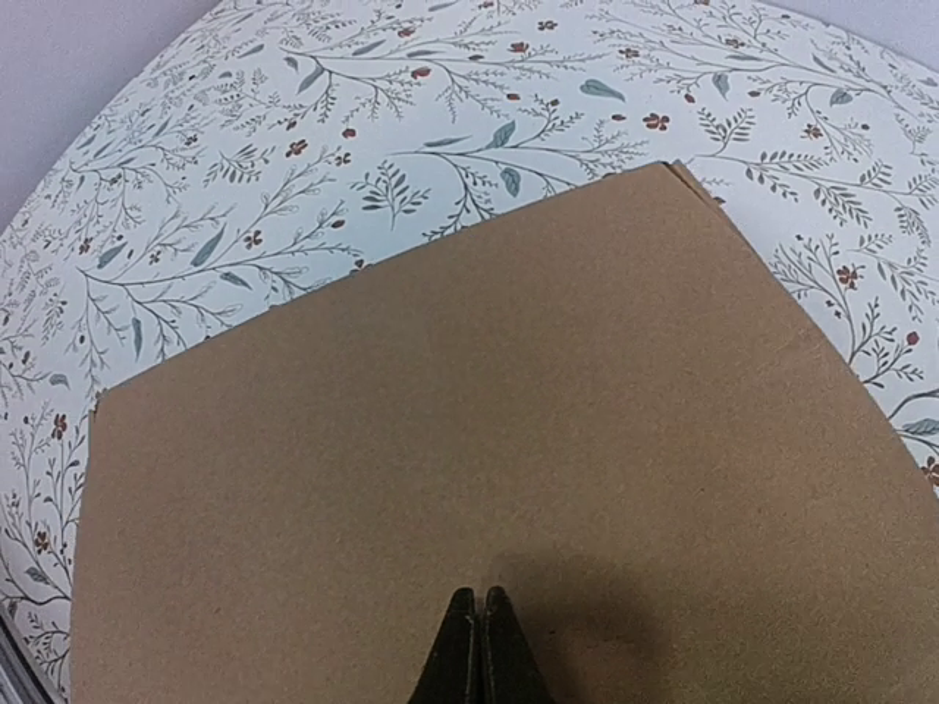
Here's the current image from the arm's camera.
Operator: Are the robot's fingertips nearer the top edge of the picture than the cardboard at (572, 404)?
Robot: no
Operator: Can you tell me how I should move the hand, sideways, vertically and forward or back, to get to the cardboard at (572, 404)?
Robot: right: 2.8 cm; up: 1.3 cm; forward: 6.0 cm
